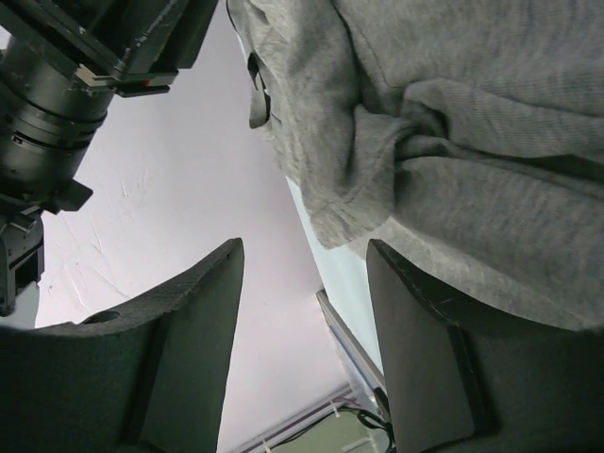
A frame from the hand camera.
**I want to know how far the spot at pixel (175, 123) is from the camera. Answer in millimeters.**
I'd say 474 millimeters.

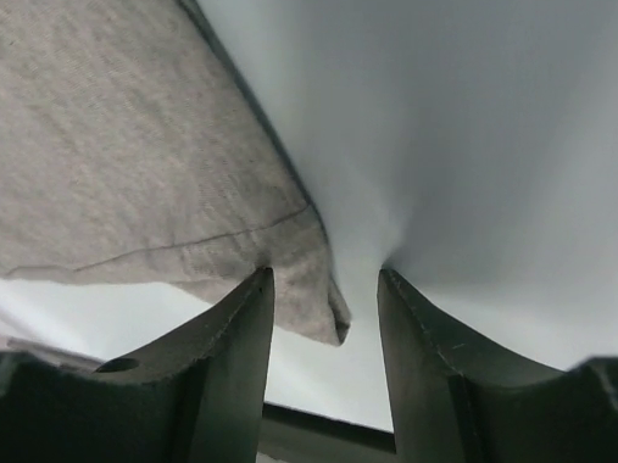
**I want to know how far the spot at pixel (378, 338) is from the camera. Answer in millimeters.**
I'd say 196 millimeters.

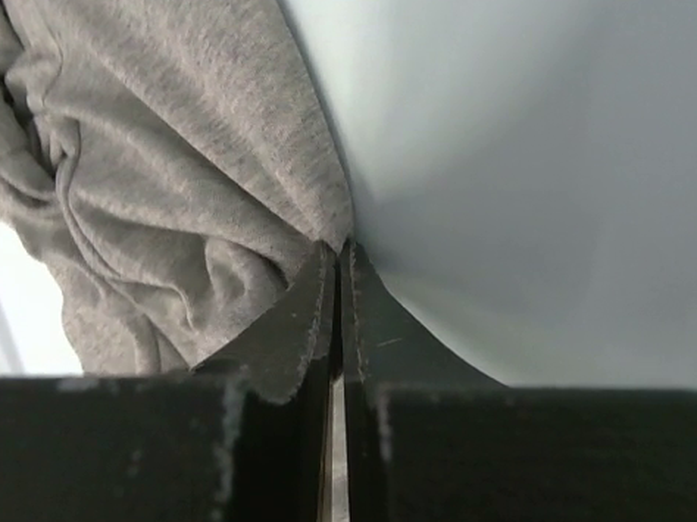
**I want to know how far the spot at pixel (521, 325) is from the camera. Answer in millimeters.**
I'd say 138 millimeters.

